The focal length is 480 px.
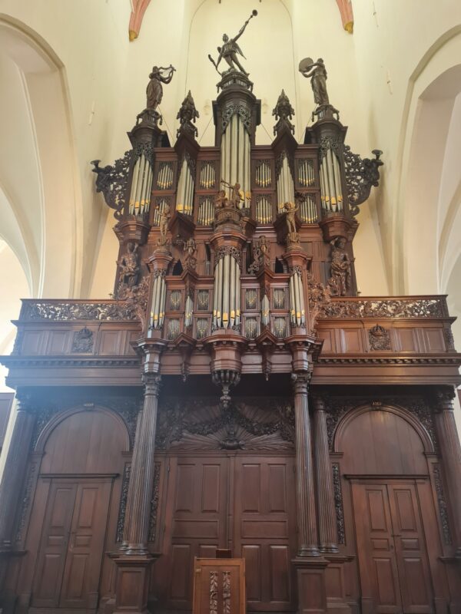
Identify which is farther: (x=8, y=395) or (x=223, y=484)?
(x=8, y=395)

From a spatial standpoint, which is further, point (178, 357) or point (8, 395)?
point (8, 395)

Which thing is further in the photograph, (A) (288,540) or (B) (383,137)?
(B) (383,137)

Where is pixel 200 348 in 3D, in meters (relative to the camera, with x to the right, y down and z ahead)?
(-0.49, 0.67, 7.68)

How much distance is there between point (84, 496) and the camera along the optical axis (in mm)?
8289

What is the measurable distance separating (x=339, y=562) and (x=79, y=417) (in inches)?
200

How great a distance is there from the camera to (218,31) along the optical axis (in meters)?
15.3

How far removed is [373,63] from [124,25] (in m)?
7.37

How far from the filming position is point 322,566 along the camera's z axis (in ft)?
21.1

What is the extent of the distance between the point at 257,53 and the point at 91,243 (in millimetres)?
8046

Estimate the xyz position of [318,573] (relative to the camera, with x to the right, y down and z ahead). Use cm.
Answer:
(118, 358, 640)

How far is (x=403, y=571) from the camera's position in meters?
7.58

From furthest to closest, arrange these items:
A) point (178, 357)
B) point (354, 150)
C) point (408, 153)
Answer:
1. point (354, 150)
2. point (408, 153)
3. point (178, 357)

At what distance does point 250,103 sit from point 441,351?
7689mm

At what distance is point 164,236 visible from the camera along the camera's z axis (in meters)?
8.67

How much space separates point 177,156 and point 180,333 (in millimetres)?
5633

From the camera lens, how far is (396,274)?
34.4ft

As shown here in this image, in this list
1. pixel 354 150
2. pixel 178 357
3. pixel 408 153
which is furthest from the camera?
pixel 354 150

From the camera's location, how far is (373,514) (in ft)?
26.0

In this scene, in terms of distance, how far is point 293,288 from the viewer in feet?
26.0

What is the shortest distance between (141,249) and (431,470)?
23.6ft

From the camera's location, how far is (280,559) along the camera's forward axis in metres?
7.77

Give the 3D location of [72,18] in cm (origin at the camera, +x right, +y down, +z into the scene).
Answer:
(-334, -610, 1010)
